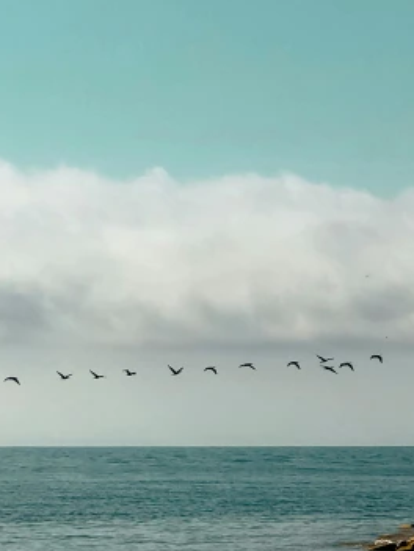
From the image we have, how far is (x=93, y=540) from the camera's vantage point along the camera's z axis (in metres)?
65.2

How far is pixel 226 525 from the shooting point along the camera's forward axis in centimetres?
7554

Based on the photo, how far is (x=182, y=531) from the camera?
232 ft

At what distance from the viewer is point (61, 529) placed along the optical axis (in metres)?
73.6

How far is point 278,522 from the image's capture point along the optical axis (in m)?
78.0

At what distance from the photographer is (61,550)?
59.8 m

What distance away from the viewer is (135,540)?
64668 mm

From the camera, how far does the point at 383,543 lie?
57.9 metres
